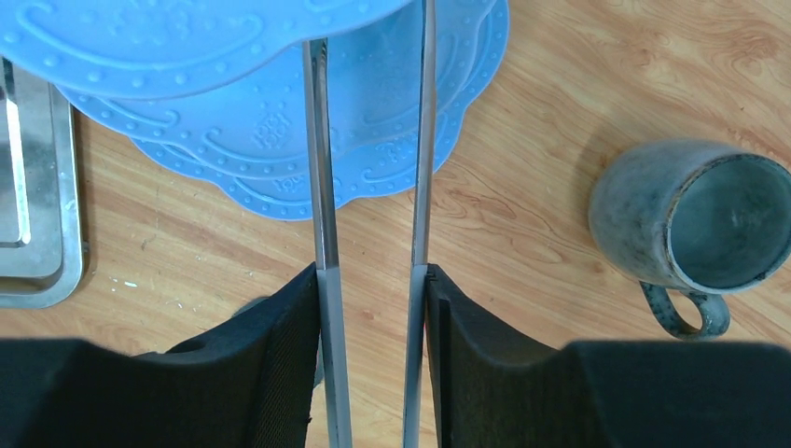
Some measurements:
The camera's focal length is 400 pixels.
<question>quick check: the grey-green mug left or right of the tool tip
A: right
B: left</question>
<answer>A: right</answer>
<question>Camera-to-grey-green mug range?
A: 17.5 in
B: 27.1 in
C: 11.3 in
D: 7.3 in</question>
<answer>C: 11.3 in</answer>
